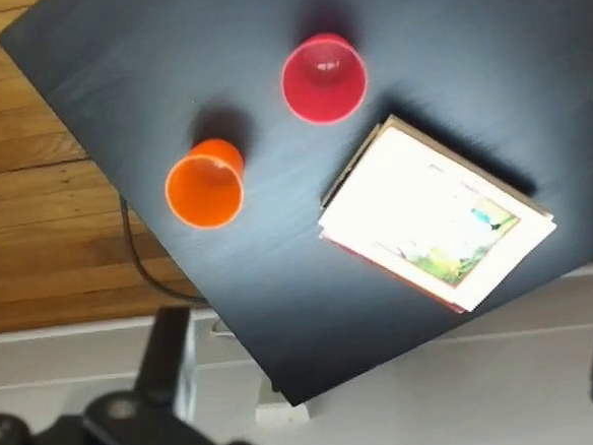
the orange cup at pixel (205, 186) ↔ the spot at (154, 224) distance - 10 cm.
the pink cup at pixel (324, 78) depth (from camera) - 74 cm.
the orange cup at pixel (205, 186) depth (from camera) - 77 cm.
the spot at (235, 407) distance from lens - 112 cm.
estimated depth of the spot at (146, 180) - 81 cm.
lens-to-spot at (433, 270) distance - 78 cm.
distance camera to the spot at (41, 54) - 76 cm.
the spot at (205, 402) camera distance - 115 cm.
